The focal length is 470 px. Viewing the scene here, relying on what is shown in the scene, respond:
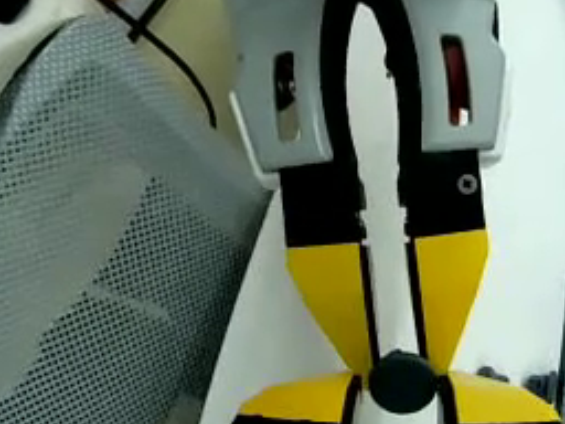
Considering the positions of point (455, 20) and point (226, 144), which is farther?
point (226, 144)

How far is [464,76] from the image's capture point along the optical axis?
11.9 centimetres

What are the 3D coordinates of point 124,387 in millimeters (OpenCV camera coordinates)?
(-97, 103, 254)

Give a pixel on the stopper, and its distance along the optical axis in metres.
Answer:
(402, 380), 0.120 metres

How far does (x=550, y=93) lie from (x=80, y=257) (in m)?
0.32

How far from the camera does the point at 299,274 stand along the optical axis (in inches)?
5.10

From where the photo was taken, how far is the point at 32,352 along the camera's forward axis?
0.22 metres

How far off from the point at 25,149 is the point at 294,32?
150 mm

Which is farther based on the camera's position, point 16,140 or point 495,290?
point 495,290

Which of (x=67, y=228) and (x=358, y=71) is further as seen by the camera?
(x=358, y=71)

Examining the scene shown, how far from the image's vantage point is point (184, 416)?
0.919ft

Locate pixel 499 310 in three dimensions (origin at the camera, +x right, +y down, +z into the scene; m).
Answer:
(0.114, 0.056, 0.231)

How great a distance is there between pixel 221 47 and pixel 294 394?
1.44 m

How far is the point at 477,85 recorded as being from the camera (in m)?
0.12

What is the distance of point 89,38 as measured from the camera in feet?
0.68

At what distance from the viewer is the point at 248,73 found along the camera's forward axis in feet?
0.43

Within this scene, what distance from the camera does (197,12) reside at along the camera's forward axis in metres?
1.54

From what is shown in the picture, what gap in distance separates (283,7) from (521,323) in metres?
0.20
